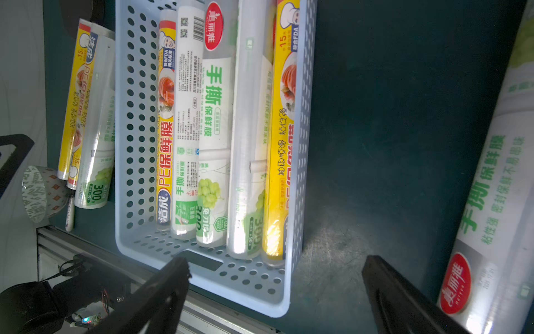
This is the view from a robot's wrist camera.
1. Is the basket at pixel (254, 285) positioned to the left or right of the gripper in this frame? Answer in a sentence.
For alignment with the basket, the direction of travel is left.
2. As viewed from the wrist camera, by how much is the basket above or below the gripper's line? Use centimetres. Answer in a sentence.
In the gripper's frame, the basket's up/down displacement from the approach line is 10.3 centimetres down.
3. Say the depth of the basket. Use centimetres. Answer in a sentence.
The range from the camera to the basket is 19.3 centimetres.
